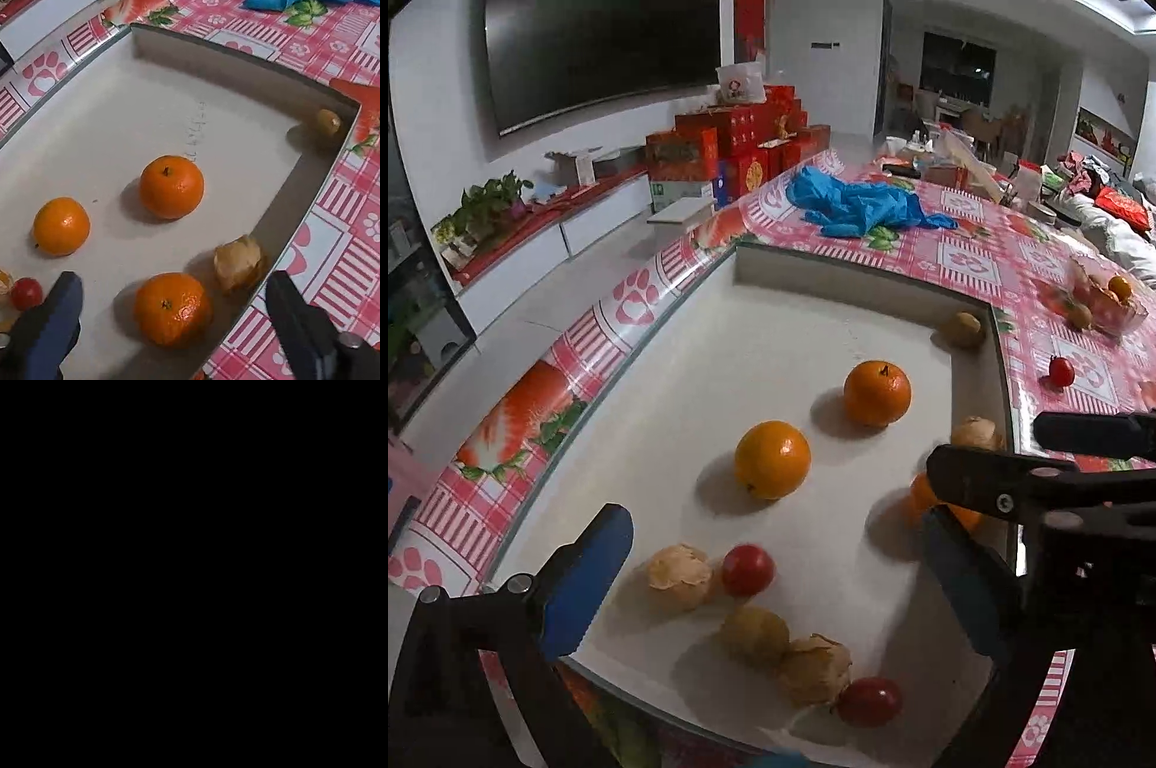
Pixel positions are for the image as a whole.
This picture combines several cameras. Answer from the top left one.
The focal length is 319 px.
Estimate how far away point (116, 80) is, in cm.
27.2
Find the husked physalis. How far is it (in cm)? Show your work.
Position in the image: (239, 262)
Edge pixels: (229, 242), (248, 285)
Apparent span = √((248 - 229)² + (285 - 242)²) = 47 px
True span ≈ 2.4 cm
Distance = focal length × true span / apparent span = 319 × 2.4 / 47 = 16.3 cm
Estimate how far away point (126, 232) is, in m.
0.20
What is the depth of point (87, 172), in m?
0.23
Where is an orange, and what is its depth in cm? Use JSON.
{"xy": [172, 309], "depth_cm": 14.0}
